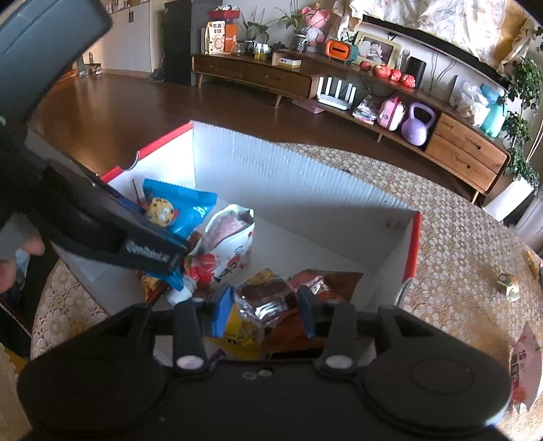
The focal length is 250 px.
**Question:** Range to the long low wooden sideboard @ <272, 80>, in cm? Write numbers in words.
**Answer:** One hundred sixty centimetres.

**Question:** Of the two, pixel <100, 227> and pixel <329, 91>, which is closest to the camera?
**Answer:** Pixel <100, 227>.

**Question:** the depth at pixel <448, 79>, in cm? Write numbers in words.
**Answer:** One hundred fourteen centimetres.

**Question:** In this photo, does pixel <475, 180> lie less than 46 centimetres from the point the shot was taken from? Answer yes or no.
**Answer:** No.

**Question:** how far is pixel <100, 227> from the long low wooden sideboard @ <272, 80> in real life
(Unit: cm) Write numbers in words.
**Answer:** One hundred eighty-eight centimetres.

